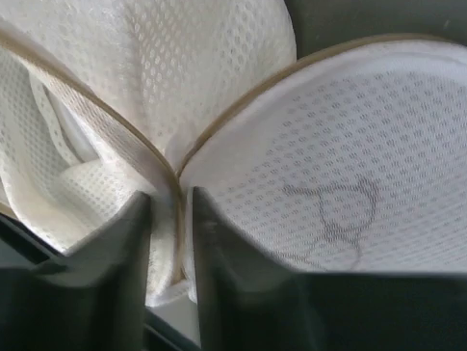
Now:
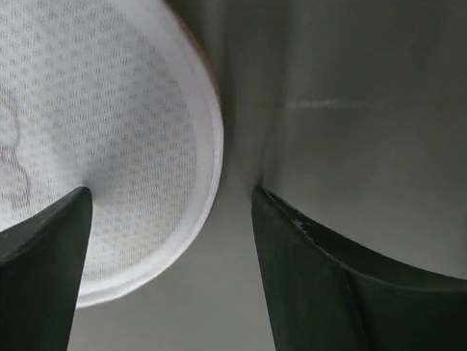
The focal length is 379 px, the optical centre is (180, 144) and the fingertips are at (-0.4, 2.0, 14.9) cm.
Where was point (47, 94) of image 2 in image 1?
[411, 184]
